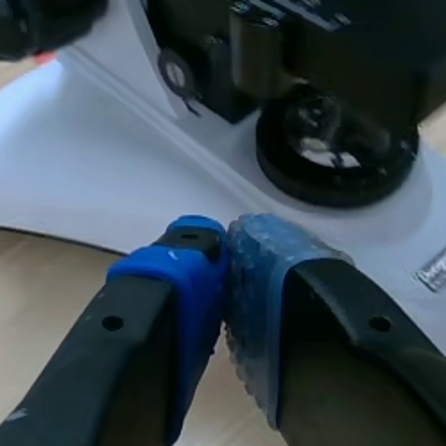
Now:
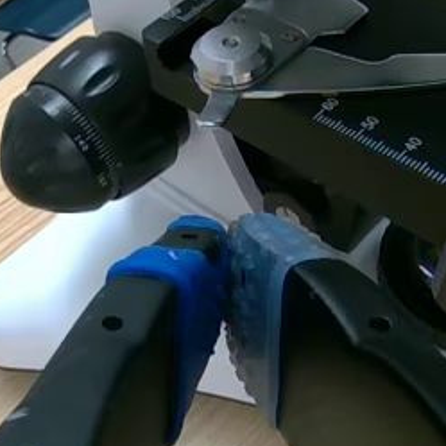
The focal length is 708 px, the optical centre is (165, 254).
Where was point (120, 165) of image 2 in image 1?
[40, 16]
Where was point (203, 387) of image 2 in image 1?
[109, 242]
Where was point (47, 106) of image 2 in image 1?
out of view
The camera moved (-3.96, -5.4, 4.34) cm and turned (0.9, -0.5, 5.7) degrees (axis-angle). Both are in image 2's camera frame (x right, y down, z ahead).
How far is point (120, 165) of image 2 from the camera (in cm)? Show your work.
Same point in image 1: (40, 16)
Lens distortion: small
Without the rotation = (40, 16) rotated by (-0.9, 0.5, -5.7) degrees = (25, 42)
Shift in y = 42 - 165 = -123 px
Pixels from centre = 42 - 254 = -212 px
Depth = (focal length × move down - pixels from centre × move ahead) / shift = (708 × (-5.4) - (-212) × 4.34) / (-123) = (-3823.2 - (-920.08)) / (-123) = -2903.12 / (-123) = 23.6 cm
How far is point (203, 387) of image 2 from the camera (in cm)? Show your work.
Same point in image 1: (109, 242)
Lens distortion: small
Without the rotation = (109, 242) rotated by (-0.9, 0.5, -5.7) degrees = (115, 258)
Shift in y = 258 - 387 = -129 px
Pixels from centre = 258 - 254 = 4 px
Depth = (focal length × move down - pixels from centre × move ahead) / shift = (708 × (-5.4) - 4 × 4.34) / (-129) = (-3823.2 - 17.36) / (-129) = -3840.56 / (-129) = 29.8 cm
